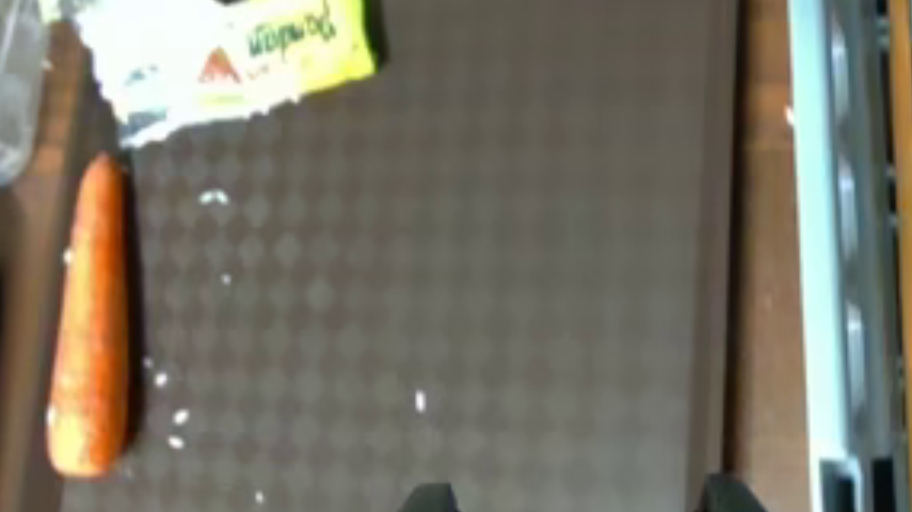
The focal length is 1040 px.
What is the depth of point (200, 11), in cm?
44.5
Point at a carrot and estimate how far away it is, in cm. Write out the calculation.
Position in the image: (94, 347)
Opposite edges: (84, 476), (101, 156)
Size in the image = sqrt((101 - 84)^2 + (476 - 156)^2) = 320 px
Actual size: about 13.5 cm
Depth = focal length * actual size / size in the image = 1040 * 13.5 / 320 = 43.9 cm
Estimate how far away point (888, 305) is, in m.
0.313
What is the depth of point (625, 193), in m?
0.379
